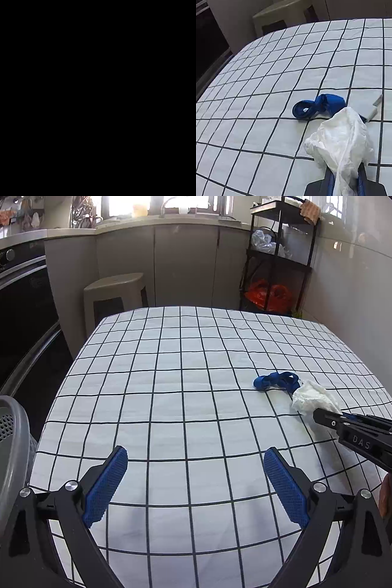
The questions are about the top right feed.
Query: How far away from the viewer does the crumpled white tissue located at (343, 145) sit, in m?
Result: Approx. 0.110m
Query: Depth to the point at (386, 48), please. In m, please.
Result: Approx. 0.238m
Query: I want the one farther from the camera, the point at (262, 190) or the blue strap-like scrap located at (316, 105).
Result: The blue strap-like scrap located at (316, 105)
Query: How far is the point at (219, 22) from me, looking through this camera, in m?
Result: Approx. 0.756m
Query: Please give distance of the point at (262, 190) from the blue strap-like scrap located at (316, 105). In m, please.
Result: Approx. 0.099m
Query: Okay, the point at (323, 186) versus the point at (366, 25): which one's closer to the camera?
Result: The point at (323, 186)
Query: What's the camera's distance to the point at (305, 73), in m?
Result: Approx. 0.257m
